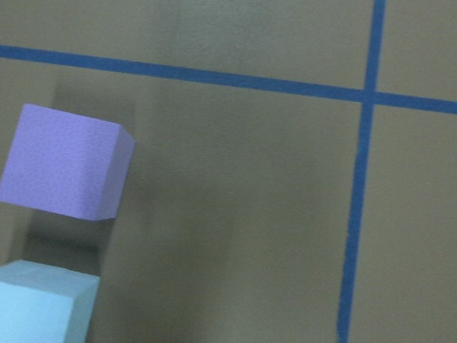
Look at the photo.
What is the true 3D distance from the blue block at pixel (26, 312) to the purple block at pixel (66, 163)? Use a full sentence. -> The segment joining the blue block at pixel (26, 312) and the purple block at pixel (66, 163) has a length of 8.8 centimetres.
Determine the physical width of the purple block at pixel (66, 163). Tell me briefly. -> The purple block at pixel (66, 163) measures 7.4 centimetres across.
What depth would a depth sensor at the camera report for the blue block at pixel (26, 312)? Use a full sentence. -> The blue block at pixel (26, 312) is at a depth of 21.2 centimetres.
